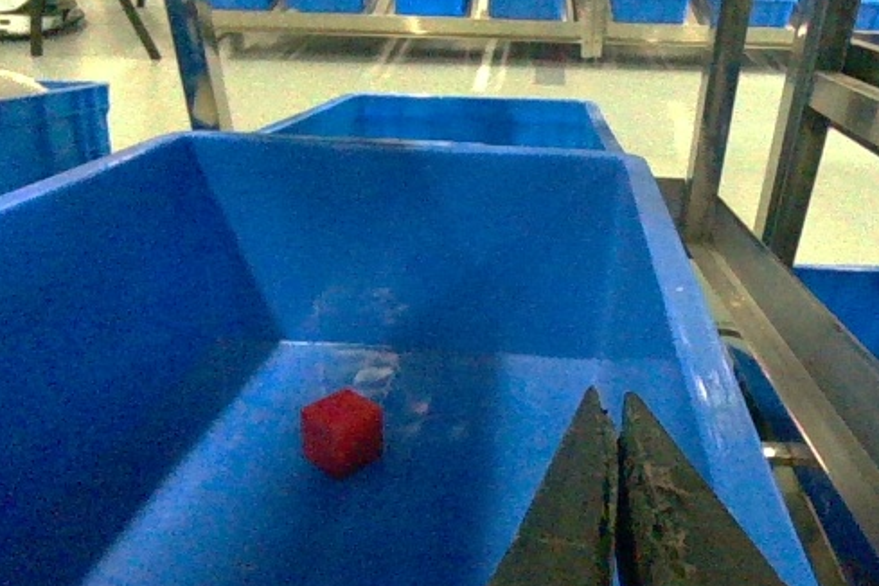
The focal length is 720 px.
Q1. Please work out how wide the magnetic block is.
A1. ~47mm

